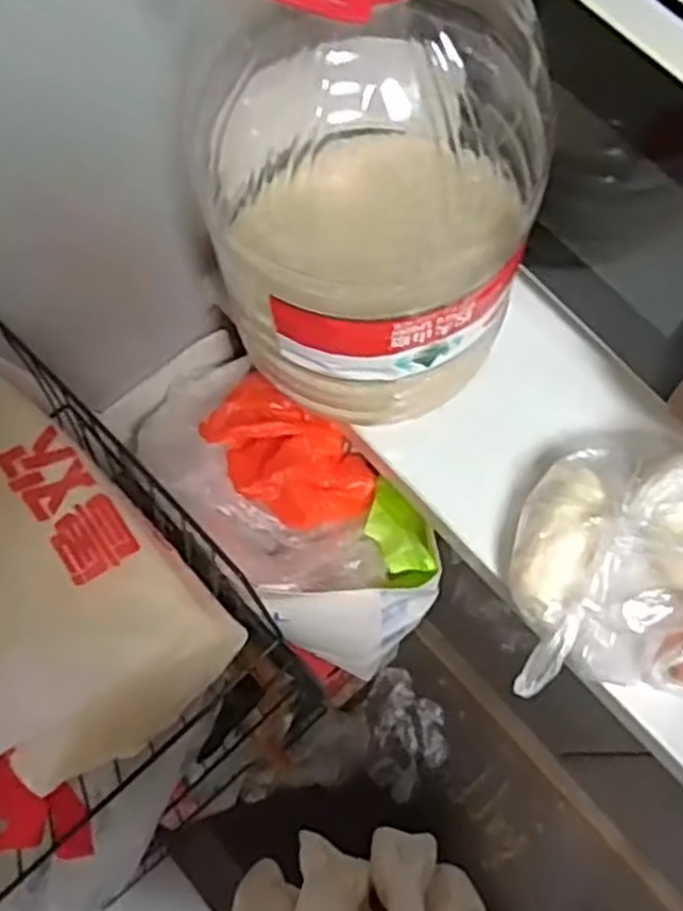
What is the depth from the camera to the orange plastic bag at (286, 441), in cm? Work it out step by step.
Opposite edges: (215, 407), (366, 512)
Physical span parallel to the image plane ≈ 17.0 cm
Apparent span = sqrt((366 - 215)^2 + (512 - 407)^2) = 184 px
Focal length ≈ 810 px
Distance = focal length * physical span / apparent span = 810 * 17.0 / 184 = 74.8 cm
